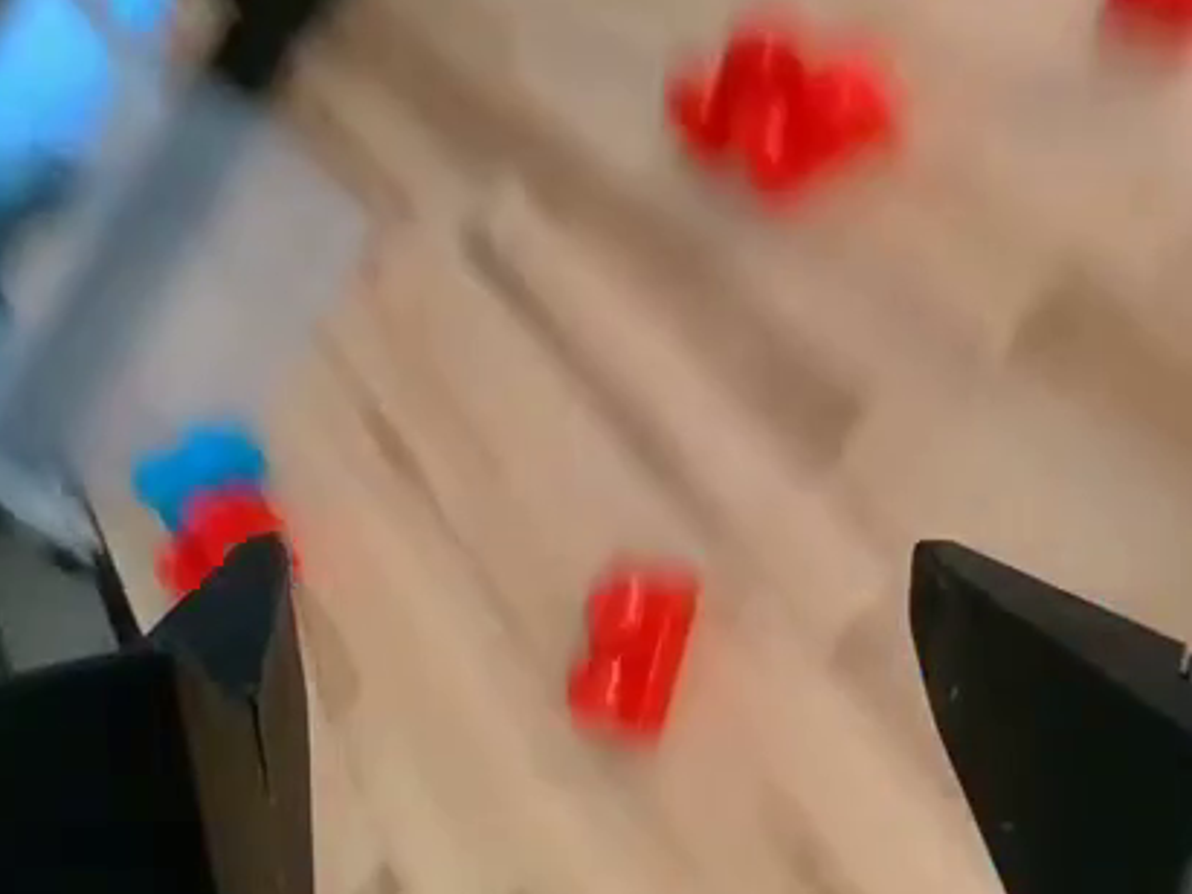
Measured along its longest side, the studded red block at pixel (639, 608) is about 2.5 inches.
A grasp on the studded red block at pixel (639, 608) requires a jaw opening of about 1.5 inches.
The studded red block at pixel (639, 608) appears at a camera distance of 14.1 inches.
